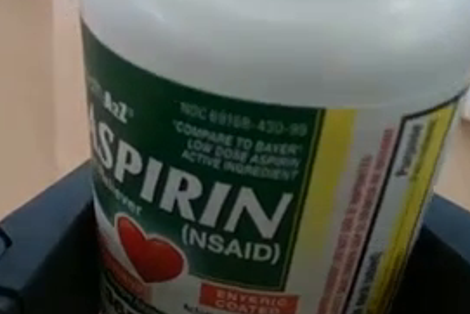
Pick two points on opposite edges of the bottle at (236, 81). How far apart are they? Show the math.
Real size ≈ 4.2 cm
Endpoints: (87, 81), (469, 81)
Size in pixels = 469 - 87 = 382 px
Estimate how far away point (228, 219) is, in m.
0.063
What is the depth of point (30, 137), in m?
0.277
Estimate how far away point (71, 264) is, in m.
0.076
